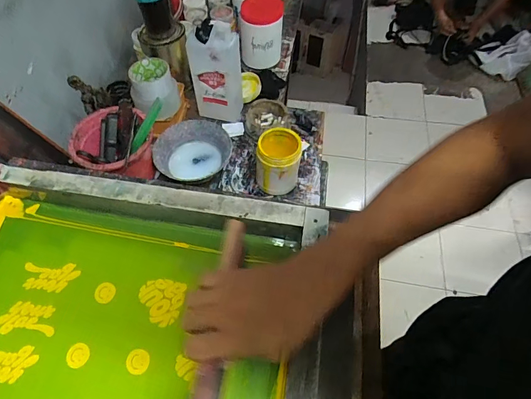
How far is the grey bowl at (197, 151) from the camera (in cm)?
74.3
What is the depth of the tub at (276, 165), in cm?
68.8
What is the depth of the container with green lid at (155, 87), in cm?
77.8
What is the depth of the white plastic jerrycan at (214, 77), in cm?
77.3
